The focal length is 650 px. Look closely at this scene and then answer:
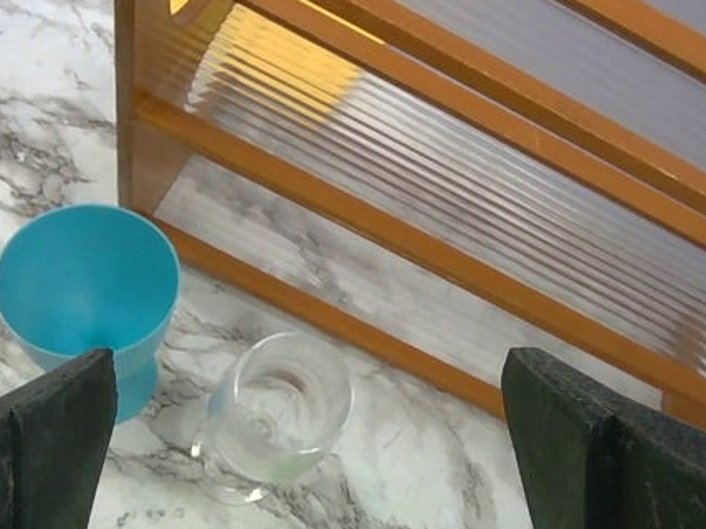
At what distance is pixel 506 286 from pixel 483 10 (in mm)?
163

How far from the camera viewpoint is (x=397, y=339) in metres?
0.51

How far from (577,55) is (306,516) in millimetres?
339

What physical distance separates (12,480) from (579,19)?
306mm

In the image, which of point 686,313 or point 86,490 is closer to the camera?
point 86,490

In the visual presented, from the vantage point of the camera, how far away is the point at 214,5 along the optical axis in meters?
0.40

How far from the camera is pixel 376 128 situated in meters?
0.61

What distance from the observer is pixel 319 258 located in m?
0.54

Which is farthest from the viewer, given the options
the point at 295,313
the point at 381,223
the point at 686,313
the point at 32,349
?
the point at 686,313

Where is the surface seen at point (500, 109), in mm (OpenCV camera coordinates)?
(102, -107, 454)

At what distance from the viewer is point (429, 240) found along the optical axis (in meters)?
0.40

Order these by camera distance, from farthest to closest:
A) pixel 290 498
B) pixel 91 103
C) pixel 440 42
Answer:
1. pixel 91 103
2. pixel 290 498
3. pixel 440 42

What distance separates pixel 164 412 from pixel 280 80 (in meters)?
0.30

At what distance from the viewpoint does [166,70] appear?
37.3cm

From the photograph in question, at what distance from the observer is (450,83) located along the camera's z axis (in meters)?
0.45

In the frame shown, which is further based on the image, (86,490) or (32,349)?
(32,349)

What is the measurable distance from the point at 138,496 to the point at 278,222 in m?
0.24

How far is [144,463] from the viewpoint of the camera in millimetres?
432

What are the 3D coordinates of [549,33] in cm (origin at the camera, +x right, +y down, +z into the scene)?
(9.1, -10.7, 30.4)

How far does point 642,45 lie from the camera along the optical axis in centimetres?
31.3

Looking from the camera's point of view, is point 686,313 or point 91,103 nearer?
point 91,103

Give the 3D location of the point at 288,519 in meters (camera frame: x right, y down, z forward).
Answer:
(-0.045, 0.177, 0.445)

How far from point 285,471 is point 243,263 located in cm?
21.2
